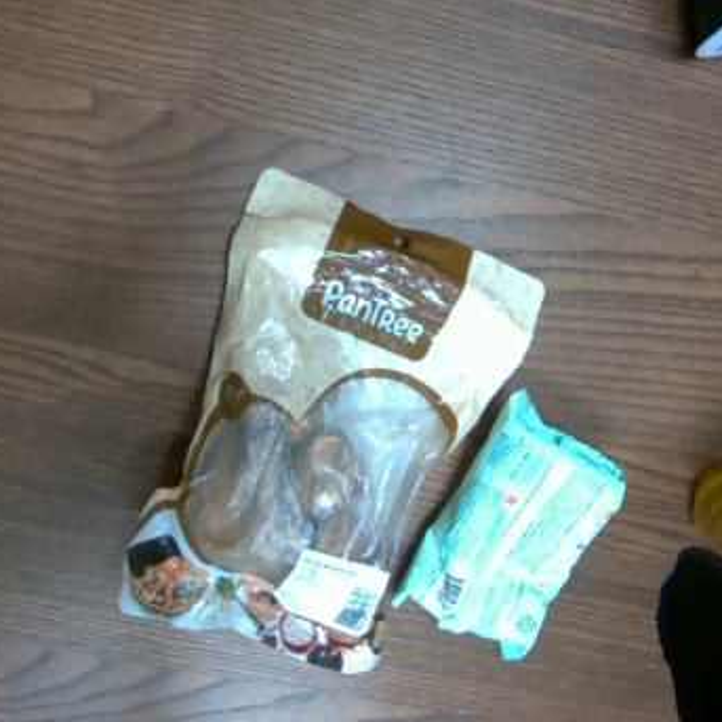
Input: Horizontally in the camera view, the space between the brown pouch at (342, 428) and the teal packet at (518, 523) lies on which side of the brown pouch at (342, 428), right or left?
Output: Right
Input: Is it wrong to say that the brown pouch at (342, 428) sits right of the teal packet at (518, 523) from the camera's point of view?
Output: Yes
